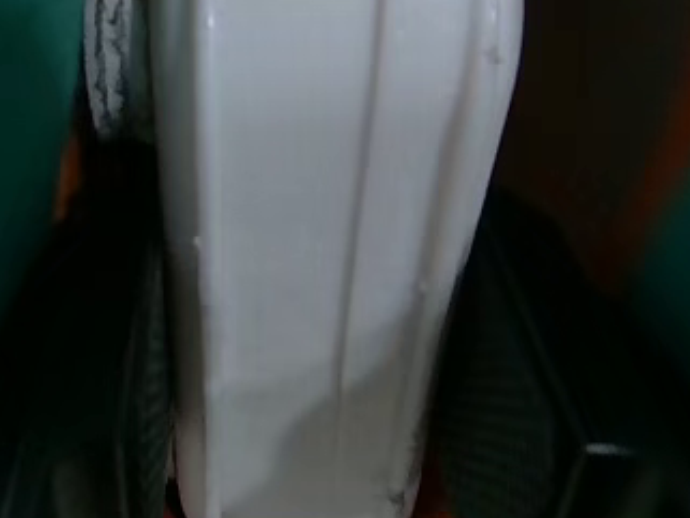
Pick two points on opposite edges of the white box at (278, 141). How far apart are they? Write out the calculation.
Real size ≈ 2.7 cm
Edges: (155, 141), (497, 141)
Apparent size = 497 − 155 = 342 px
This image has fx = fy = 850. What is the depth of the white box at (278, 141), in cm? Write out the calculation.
Distance from the camera = focal length × real size ÷ apparent size = 850 × 2.7 ÷ 342 = 6.7 cm
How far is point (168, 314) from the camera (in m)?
0.075
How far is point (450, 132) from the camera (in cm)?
6.5
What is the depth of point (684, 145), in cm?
7.4
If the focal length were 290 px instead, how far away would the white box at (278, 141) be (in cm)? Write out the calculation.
Distance from the camera = focal length × real size ÷ apparent size = 290 × 2.7 ÷ 342 = 2.3 cm
